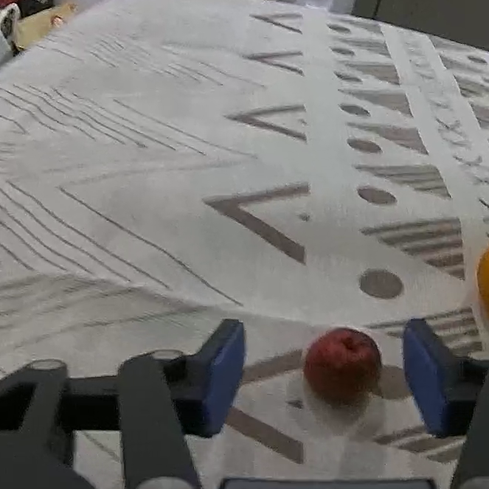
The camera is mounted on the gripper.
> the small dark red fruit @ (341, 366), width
Somewhere near 0.025m.
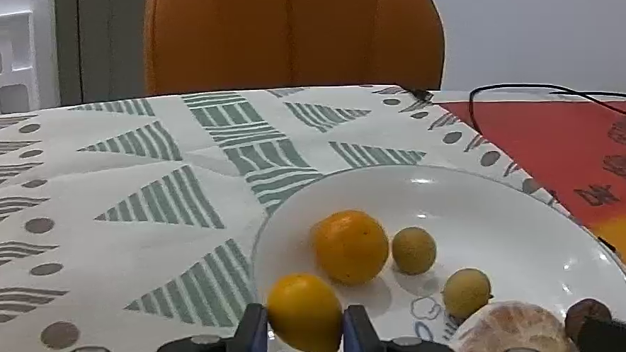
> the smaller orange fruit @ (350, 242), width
Somewhere near 0.038m.
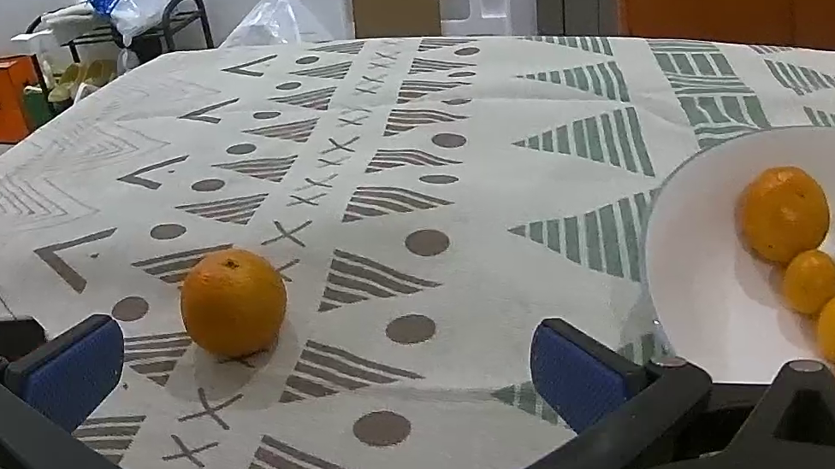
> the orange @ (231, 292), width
Somewhere near 0.040m.
